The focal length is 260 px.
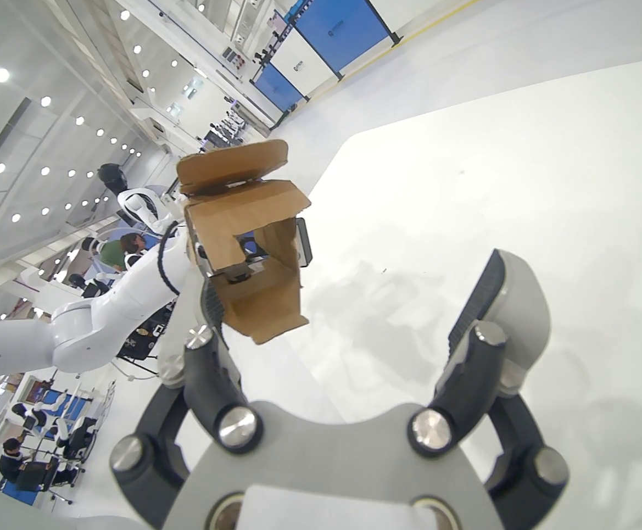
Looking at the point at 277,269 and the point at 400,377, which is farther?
the point at 400,377

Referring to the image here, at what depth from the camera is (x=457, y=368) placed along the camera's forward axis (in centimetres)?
6.7

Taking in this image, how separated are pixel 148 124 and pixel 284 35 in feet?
11.457

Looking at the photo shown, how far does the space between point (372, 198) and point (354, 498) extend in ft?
1.846

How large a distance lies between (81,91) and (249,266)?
7.045 metres

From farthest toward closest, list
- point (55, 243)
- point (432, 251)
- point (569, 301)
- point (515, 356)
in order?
1. point (55, 243)
2. point (432, 251)
3. point (569, 301)
4. point (515, 356)

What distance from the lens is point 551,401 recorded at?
0.215 meters

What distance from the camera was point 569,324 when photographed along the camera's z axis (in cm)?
22.9

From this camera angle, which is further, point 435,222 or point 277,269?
point 435,222

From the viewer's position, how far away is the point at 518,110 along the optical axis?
1.284 ft

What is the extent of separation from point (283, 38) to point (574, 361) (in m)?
5.537

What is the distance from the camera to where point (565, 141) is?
1.016ft

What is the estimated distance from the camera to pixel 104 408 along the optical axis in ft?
13.621

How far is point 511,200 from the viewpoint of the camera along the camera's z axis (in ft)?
1.083

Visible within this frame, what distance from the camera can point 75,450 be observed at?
379.3cm

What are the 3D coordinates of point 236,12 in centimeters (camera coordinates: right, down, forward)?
(-163.2, -488.5, 462.8)

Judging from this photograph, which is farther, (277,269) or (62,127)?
(62,127)

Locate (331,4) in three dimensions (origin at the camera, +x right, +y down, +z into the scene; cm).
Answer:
(14.5, -344.0, 313.2)

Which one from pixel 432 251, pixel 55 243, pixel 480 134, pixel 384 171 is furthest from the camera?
pixel 55 243

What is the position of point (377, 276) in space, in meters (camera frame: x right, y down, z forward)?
(0.100, 0.019, 0.441)

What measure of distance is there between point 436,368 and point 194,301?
288 millimetres

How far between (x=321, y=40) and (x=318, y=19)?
32.1 centimetres

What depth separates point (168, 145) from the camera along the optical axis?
18.652 feet
